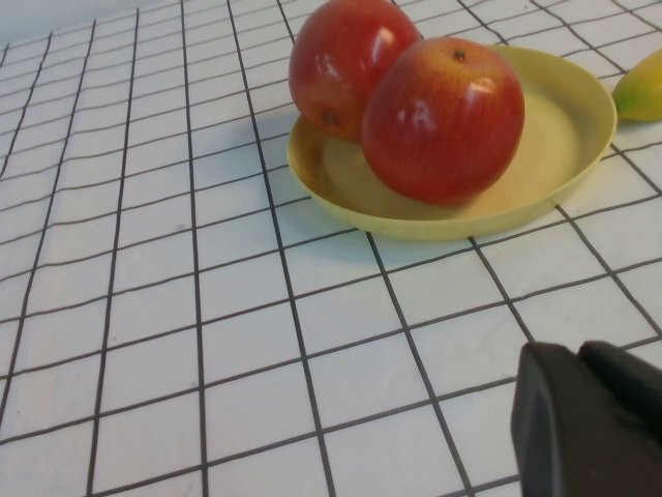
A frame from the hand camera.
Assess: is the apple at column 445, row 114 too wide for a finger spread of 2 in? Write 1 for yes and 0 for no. 1
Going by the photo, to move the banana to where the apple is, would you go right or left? Left
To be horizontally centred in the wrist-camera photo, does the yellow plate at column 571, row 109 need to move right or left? Left
